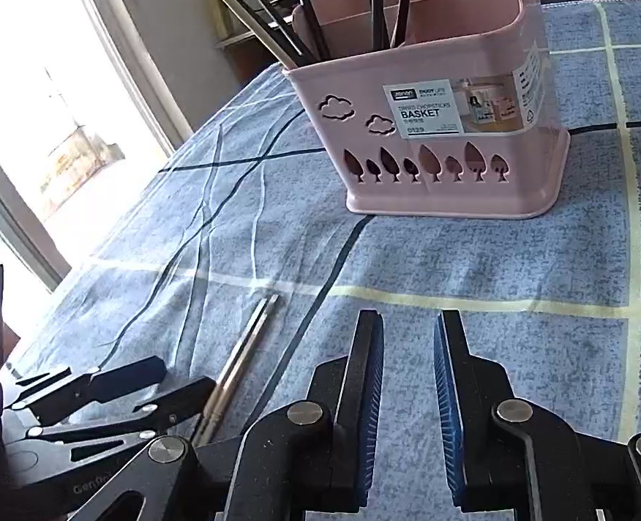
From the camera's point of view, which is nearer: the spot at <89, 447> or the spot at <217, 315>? the spot at <89, 447>
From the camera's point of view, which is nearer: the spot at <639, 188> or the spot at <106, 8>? the spot at <639, 188>
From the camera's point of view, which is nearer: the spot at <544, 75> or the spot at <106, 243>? the spot at <544, 75>
